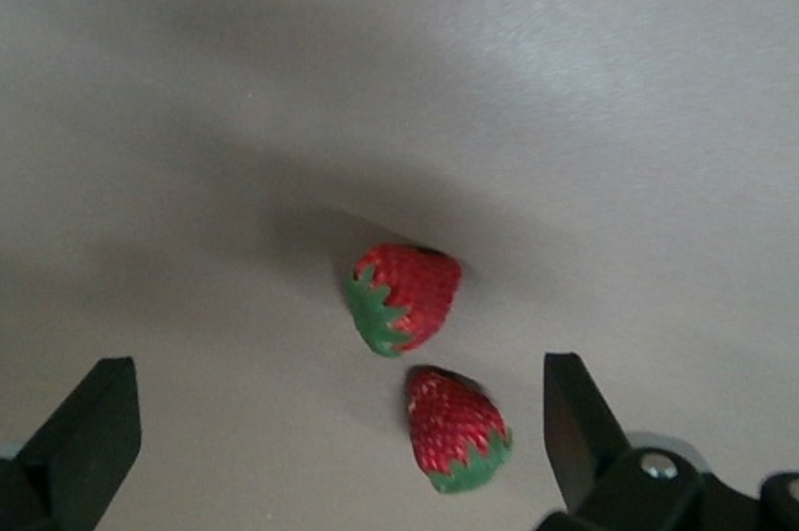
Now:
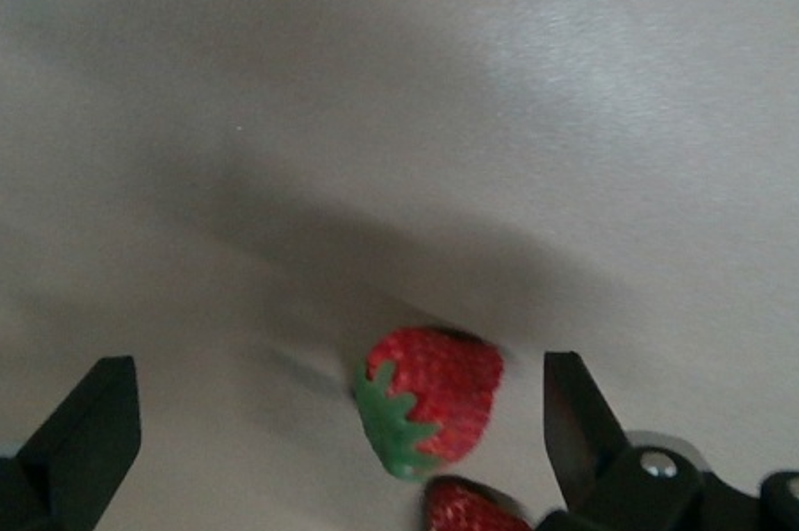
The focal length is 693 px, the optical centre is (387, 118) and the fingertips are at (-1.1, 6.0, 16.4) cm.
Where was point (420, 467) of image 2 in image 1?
[395, 343]
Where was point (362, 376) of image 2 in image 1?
[350, 277]
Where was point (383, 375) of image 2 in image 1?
[366, 275]
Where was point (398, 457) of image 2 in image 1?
[378, 334]
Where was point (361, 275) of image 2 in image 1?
[349, 205]
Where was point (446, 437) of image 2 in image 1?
[415, 318]
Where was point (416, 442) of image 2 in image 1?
[391, 322]
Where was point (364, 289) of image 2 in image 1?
[352, 216]
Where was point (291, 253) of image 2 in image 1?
[294, 191]
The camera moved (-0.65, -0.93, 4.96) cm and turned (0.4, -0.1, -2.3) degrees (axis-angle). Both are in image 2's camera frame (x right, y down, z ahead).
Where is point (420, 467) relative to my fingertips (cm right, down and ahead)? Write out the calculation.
In image 1: (395, 343)
Lens distortion: small
Corrected for the turn = (395, 343) rotated by (-0.4, 0.1, 2.3) degrees = (387, 349)
Parallax in y = 349 - 467 = -118 px
Pixels from centre = 349 - 118 = 231 px
Depth = (focal length · move down - pixels from centre · move ahead) / parallax = (693 · (-0.93) - 231 · 4.96) / (-118) = (-644.49 - 1145.76) / (-118) = -1790.25 / (-118) = 15.2 cm
Right of the camera = (x - centre x) · depth / focal length = (420 - 387) · 15.2 / 693 = 0.7 cm
Down from the camera = (y - centre y) · depth / focal length = (467 - 118) · 15.2 / 693 = 7.7 cm
From the fingertips = (right, down, depth) - fingertips = (0.7, 7.7, 15.2) - (-1.1, 6.0, 16.4) = (1.8, 1.7, -1.2) cm
Between the fingers? maybe
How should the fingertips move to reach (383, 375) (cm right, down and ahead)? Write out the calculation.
In image 1: (366, 275)
Lens distortion: small
Corrected for the turn = (366, 275) rotated by (-0.4, 0.1, 2.3) degrees = (361, 279)
Parallax in y = 279 - 375 = -96 px
Pixels from centre = 279 - 118 = 161 px
Depth = (focal length · move down - pixels from centre · move ahead) / parallax = (693 · (-0.93) - 161 · 4.96) / (-96) = (-644.49 - 798.56) / (-96) = -1443.05 / (-96) = 15.0 cm
Right of the camera = (x - centre x) · depth / focal length = (383 - 387) · 15.0 / 693 = -0.1 cm
Down from the camera = (y - centre y) · depth / focal length = (375 - 118) · 15.0 / 693 = 5.6 cm
From the fingertips = (right, down, depth) - fingertips = (-0.1, 5.6, 15.0) - (-1.1, 6.0, 16.4) = (1.0, -0.4, -1.4) cm
Between the fingers? yes
